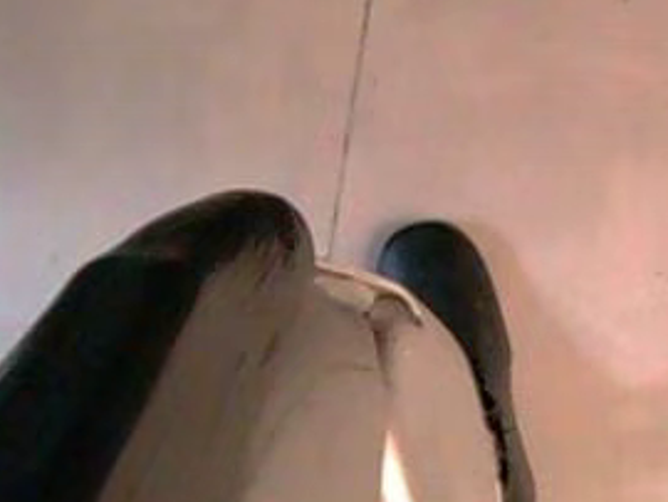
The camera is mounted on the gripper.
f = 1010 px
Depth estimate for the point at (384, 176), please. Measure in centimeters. 62
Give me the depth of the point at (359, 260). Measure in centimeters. 62
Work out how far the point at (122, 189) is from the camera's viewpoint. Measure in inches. 26
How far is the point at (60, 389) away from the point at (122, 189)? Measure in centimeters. 59
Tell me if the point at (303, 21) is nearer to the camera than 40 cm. nope
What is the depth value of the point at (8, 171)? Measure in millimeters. 664
